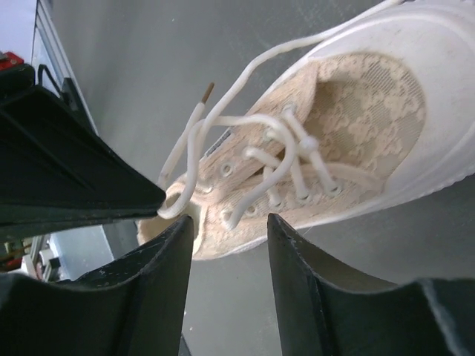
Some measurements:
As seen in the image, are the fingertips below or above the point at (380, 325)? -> Above
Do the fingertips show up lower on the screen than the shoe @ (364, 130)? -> Yes
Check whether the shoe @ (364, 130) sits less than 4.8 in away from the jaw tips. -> Yes
